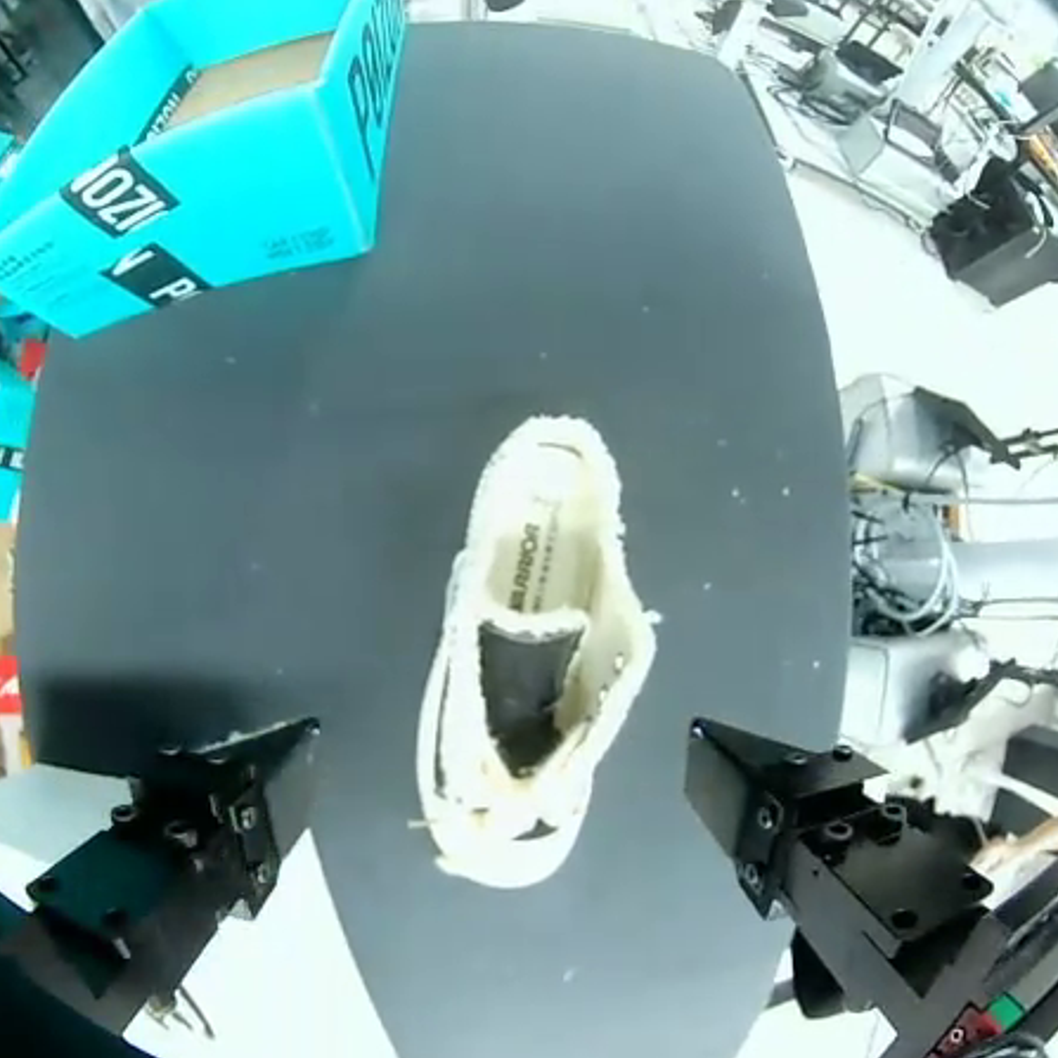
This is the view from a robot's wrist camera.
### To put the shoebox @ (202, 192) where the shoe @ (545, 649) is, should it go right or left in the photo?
right

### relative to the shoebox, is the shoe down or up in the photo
down

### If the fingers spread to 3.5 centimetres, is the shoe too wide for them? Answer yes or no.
Yes

